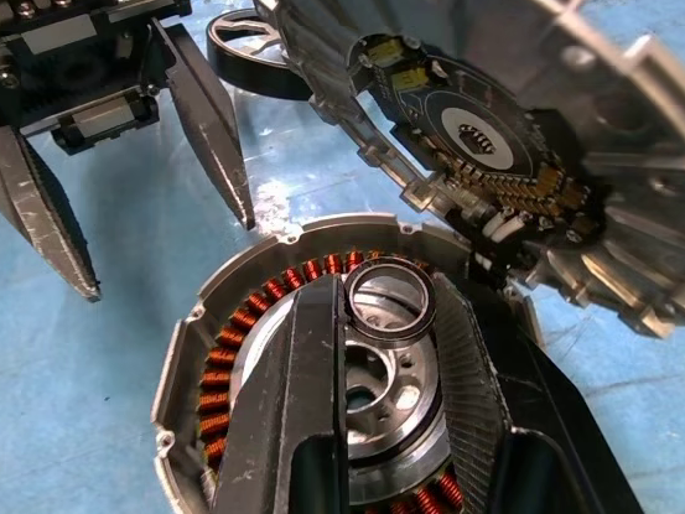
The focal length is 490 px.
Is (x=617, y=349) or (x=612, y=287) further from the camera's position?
(x=617, y=349)

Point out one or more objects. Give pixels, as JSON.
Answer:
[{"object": "small ring", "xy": [388, 300]}]

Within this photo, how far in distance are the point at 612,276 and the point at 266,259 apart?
9.3 centimetres

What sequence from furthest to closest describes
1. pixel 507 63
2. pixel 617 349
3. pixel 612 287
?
pixel 617 349 → pixel 612 287 → pixel 507 63

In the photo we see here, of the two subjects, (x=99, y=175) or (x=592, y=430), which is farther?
(x=99, y=175)

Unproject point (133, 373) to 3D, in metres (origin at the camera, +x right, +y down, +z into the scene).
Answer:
(-0.065, 0.036, 0.153)

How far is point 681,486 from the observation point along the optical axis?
11.8 centimetres

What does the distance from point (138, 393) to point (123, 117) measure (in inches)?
3.56

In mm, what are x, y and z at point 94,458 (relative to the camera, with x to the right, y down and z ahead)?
(-69, 56, 137)

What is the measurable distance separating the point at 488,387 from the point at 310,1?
6.6 centimetres

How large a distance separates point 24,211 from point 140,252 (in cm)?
6.2

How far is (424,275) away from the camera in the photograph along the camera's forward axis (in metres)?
0.113

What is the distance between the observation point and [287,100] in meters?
0.244

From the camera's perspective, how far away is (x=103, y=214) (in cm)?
20.2

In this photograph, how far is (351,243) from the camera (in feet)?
0.476

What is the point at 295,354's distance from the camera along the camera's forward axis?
2.77 inches

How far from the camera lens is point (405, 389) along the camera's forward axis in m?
0.110

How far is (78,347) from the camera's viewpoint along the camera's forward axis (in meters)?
0.162
